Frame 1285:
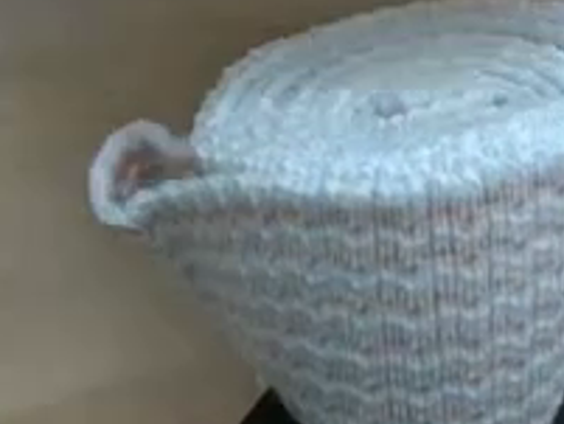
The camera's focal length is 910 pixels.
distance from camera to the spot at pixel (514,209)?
7.3 centimetres or so.

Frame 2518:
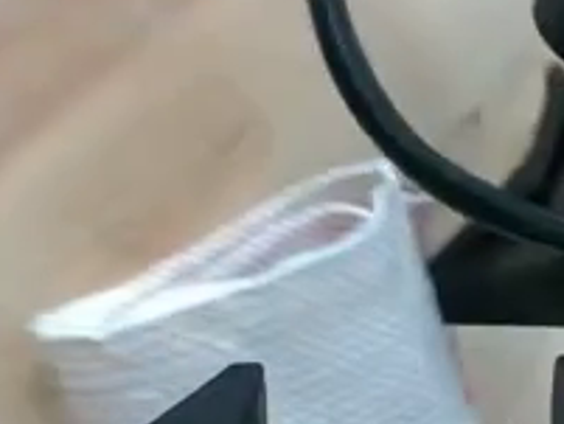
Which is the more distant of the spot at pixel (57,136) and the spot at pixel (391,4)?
It would be the spot at pixel (391,4).

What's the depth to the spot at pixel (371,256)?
Maybe 22.3 centimetres.

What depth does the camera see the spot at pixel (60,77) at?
Around 20.1 centimetres.

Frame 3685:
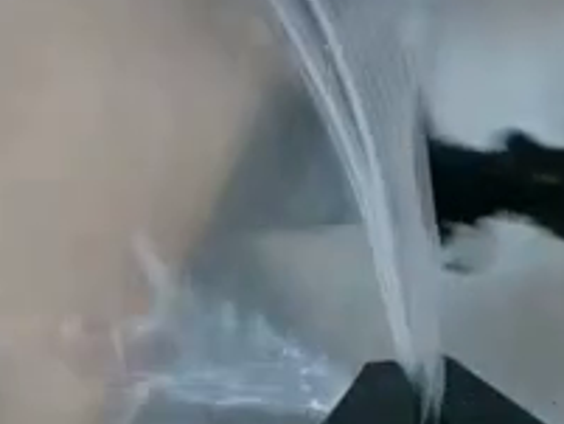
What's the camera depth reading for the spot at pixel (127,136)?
The spot at pixel (127,136) sits about 46.8 centimetres away.

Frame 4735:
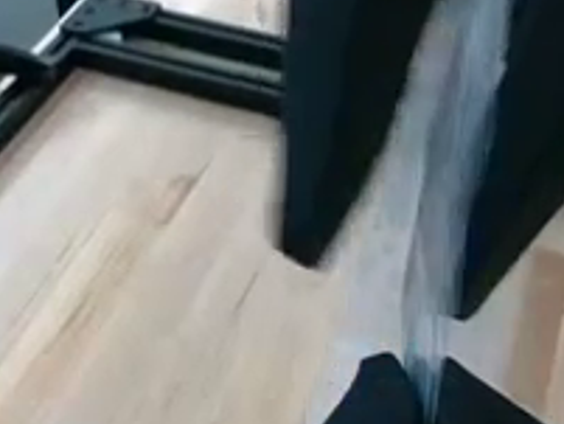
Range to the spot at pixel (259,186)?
Roughly 64.7 centimetres from the viewpoint.

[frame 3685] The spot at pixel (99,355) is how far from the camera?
The depth is 42.8 centimetres.

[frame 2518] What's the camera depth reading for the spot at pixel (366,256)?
Depth: 22.2 centimetres.

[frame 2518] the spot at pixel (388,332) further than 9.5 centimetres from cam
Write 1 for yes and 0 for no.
1

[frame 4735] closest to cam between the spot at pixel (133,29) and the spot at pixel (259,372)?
The closer one is the spot at pixel (259,372).

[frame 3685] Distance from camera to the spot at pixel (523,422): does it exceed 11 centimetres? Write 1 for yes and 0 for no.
0

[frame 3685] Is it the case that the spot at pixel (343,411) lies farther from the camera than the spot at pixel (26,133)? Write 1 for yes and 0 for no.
0

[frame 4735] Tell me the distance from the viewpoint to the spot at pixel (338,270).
That's 59.1 centimetres.

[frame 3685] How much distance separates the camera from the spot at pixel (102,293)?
About 43.4 centimetres.

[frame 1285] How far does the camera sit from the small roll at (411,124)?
Looks like 8.4 centimetres.

